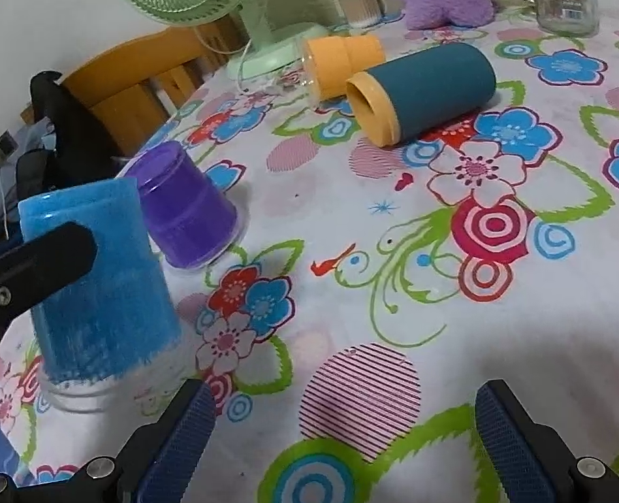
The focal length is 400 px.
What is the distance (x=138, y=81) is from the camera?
32.72 inches

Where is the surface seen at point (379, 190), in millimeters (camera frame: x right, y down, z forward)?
(47, -42, 269)

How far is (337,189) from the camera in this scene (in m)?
0.288

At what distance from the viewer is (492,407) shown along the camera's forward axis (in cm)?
9.5

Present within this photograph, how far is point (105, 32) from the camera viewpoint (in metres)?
0.768

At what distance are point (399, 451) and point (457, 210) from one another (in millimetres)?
144

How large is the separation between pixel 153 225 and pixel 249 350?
11.3 centimetres

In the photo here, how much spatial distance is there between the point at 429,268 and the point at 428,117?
0.129 meters

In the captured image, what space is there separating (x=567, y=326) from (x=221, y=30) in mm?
722

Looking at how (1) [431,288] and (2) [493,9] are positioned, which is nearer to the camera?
(1) [431,288]

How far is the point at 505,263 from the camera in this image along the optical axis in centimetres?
19.3

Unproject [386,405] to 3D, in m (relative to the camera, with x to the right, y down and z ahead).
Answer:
(0.034, 0.070, 0.170)

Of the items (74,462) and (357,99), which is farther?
(357,99)

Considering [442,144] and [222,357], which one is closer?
[222,357]

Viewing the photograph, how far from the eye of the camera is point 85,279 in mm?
129

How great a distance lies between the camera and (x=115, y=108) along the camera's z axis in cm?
92.8

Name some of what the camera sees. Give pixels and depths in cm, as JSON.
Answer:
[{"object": "table", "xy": [544, 290], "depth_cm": 17.4}]

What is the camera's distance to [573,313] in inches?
6.28
